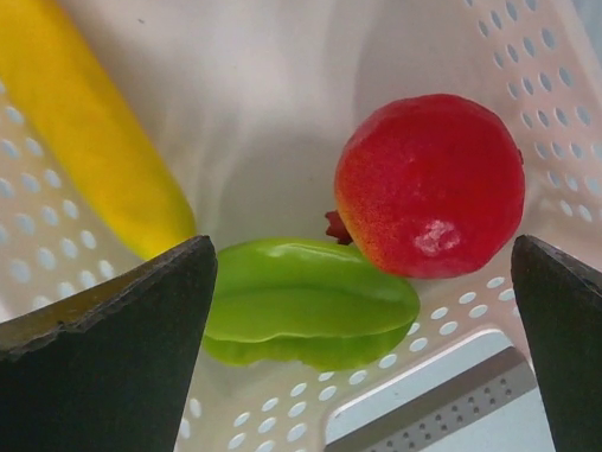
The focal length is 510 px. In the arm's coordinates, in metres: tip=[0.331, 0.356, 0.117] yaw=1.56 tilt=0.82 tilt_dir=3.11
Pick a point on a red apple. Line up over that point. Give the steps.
Red apple: at (430, 186)
Spot straight below the gripper: (360, 230)
Error right in the picture: about 0.024 m
Error up in the picture: about 0.017 m
Picture right, in the arm's axes = (cos(yaw), sin(yaw)) = (cos(1.56), sin(1.56)) = (0.011, 1.000)
Picture up, in the arm's axes = (-sin(yaw), cos(yaw)) = (-1.000, 0.011)
Move = error right * picture right + error up * picture up = 0.024 * (0.011, 1.000) + 0.017 * (-1.000, 0.011) = (-0.017, 0.024) m
Goal = tip + move = (0.331, 0.356) + (-0.017, 0.024) = (0.314, 0.380) m
Distance to move = sqrt((-0.017)^2 + 0.024^2) = 0.029 m
Lined up before the move (within 0.02 m)? 0.029 >= 0.02, so no
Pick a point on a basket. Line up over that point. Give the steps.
Basket: at (569, 82)
Spot straight below the gripper: (360, 230)
Error right in the picture: about 0.073 m
Error up in the picture: about 0.054 m
Picture right, in the arm's axes = (cos(yaw), sin(yaw)) = (cos(1.56), sin(1.56)) = (0.011, 1.000)
Picture up, in the arm's axes = (-sin(yaw), cos(yaw)) = (-1.000, 0.011)
Move = error right * picture right + error up * picture up = 0.073 * (0.011, 1.000) + 0.054 * (-1.000, 0.011) = (-0.053, 0.074) m
Goal = tip + move = (0.331, 0.356) + (-0.053, 0.074) = (0.278, 0.430) m
Distance to move = sqrt((-0.053)^2 + 0.074^2) = 0.091 m
Lined up before the move (within 0.02 m)? 0.091 >= 0.02, so no
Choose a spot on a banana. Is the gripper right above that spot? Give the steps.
Banana: at (47, 82)
Spot straight below the gripper: (360, 230)
Error right in the picture: about -0.123 m
Error up in the picture: about 0.057 m
Picture right, in the arm's axes = (cos(yaw), sin(yaw)) = (cos(1.56), sin(1.56)) = (0.011, 1.000)
Picture up, in the arm's axes = (-sin(yaw), cos(yaw)) = (-1.000, 0.011)
Move = error right * picture right + error up * picture up = -0.123 * (0.011, 1.000) + 0.057 * (-1.000, 0.011) = (-0.058, -0.122) m
Goal = tip + move = (0.331, 0.356) + (-0.058, -0.122) = (0.273, 0.234) m
Distance to move = sqrt((-0.058)^2 + (-0.122)^2) = 0.135 m
Lined up (within 0.02 m)? 0.135 >= 0.02, so no
